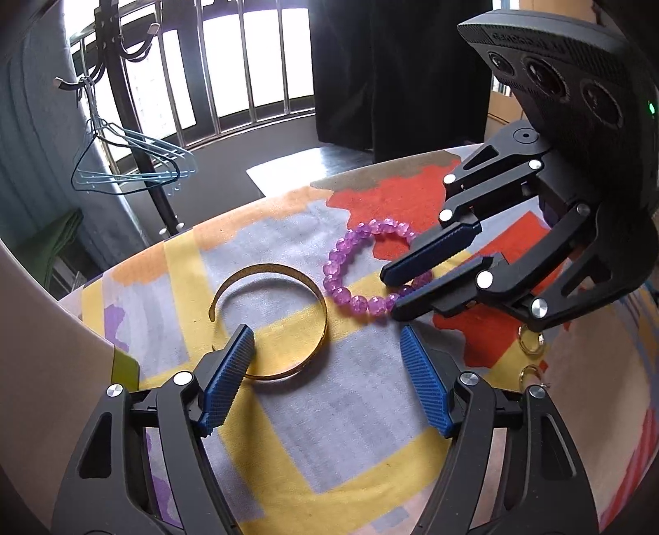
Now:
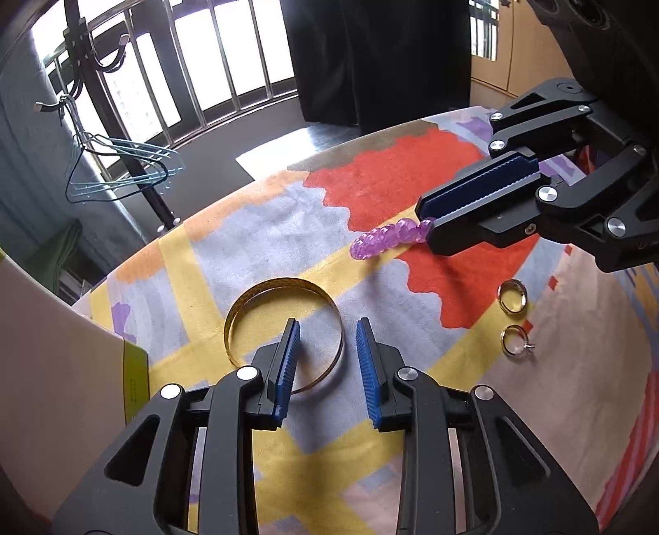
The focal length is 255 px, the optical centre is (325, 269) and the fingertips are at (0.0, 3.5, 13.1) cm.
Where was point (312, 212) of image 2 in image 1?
[335, 235]
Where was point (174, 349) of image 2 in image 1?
[171, 366]
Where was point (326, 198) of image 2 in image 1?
[351, 222]
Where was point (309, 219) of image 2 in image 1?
[332, 242]
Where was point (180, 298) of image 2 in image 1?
[182, 310]
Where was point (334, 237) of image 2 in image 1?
[358, 264]
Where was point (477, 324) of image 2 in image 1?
[498, 364]
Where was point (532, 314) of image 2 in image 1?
[548, 355]
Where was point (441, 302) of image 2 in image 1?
[465, 340]
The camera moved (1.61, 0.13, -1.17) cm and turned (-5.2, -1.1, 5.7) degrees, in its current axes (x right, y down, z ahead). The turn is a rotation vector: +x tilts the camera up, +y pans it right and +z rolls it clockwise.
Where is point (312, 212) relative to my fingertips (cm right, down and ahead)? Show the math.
Match in image 1: (335, 235)
Lens distortion: small
Without the rotation = (335, 235) rotated by (5.2, 1.1, -5.7) degrees = (335, 210)
Parallax in x = 335 - 312 = 23 px
Pixels from centre = 335 - 325 = 10 px
Depth = (focal length · move right - pixels from centre · move ahead) / parallax = (255 · 1.61 - 10 · (-1.17)) / 23 = (410.55 - (-11.7)) / 23 = 422.25 / 23 = 18.4 cm
Right of the camera = (x - centre x) · depth / focal length = (312 - 325) · 18.4 / 255 = -0.9 cm
Down from the camera = (y - centre y) · depth / focal length = (212 - 269) · 18.4 / 255 = -4.1 cm
Offset = (right, down, depth) - fingertips = (-0.9, -4.1, 18.4) - (0.0, 3.5, 13.1) = (-0.9, -7.6, 5.3) cm
Would the fingertips close on that exact spot? no
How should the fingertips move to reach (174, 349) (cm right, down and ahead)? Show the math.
Match in image 1: (171, 366)
Lens distortion: too large to triangulate
Estimated depth ≈ 12.8 cm
Right of the camera ≈ -9.0 cm
Down from the camera ≈ 4.8 cm
Offset = (right, down, depth) - fingertips = (-9.0, 4.8, 12.8) - (0.0, 3.5, 13.1) = (-9.0, 1.3, -0.3) cm
Would the fingertips close on that exact spot? no
